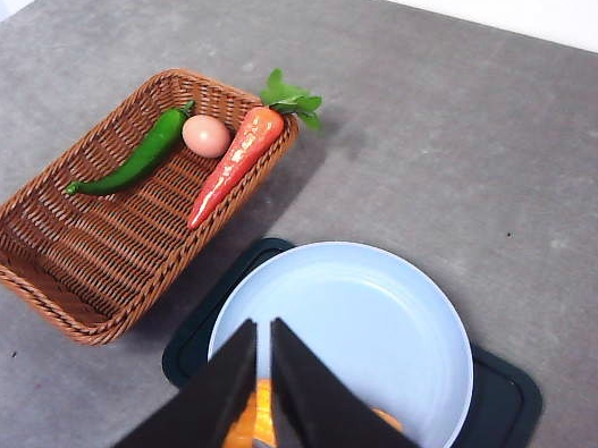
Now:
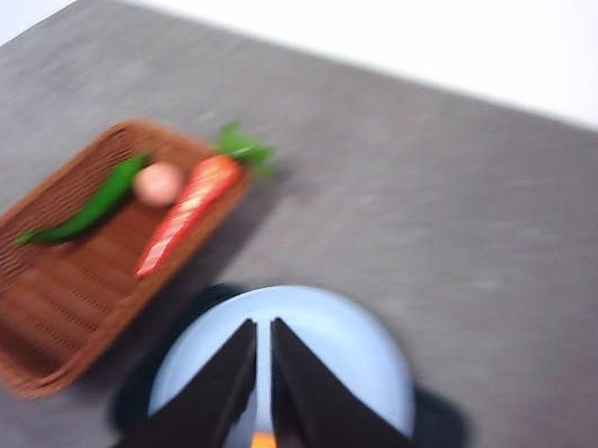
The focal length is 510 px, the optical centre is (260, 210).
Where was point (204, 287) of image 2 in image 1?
[254, 241]
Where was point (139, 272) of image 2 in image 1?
[190, 223]
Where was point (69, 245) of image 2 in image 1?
[120, 194]
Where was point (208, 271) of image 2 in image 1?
[256, 225]
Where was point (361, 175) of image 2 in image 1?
[416, 126]
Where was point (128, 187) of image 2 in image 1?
[173, 138]
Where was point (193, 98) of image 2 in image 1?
[236, 46]
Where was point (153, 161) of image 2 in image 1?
[198, 112]
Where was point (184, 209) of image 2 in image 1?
[231, 161]
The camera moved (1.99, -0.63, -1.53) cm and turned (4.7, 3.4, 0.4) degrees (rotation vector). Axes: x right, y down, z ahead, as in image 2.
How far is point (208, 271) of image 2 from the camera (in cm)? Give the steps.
In image 1: (256, 225)
Lens distortion: small
Corrected for the turn = (256, 225) rotated by (-4.7, -3.4, -0.4) degrees = (226, 267)
Parallax in x = 226 - 208 = 18 px
Pixels from centre = 226 - 260 = -34 px
Depth = (focal length × move right - pixels from centre × move ahead) / parallax = (510 × 1.99 - (-34) × (-1.53)) / 18 = (1014.9 - 52.02) / 18 = 962.88 / 18 = 53.5 cm
